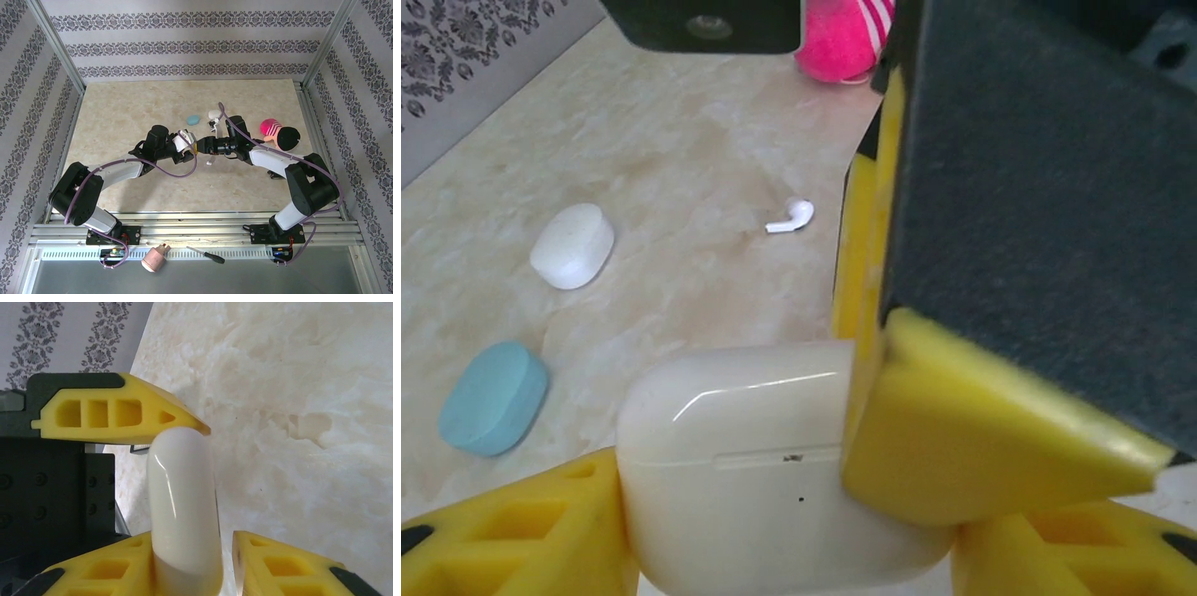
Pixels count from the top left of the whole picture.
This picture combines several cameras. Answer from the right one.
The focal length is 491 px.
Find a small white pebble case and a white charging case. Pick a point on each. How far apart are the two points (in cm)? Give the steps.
Small white pebble case: at (573, 248), depth ≈ 30.3 cm
White charging case: at (743, 473), depth ≈ 7.5 cm
Gap in the image plane ≈ 14.1 cm
Depth gap = 30.3 - 7.5 = 22.8 cm
Straight-line distance = √(gap in the image plane² + depth gap²) = √(14.1² + 22.8²) = 26.8 cm
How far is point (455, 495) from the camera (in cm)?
24.6
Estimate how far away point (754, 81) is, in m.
0.424
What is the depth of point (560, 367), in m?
0.282
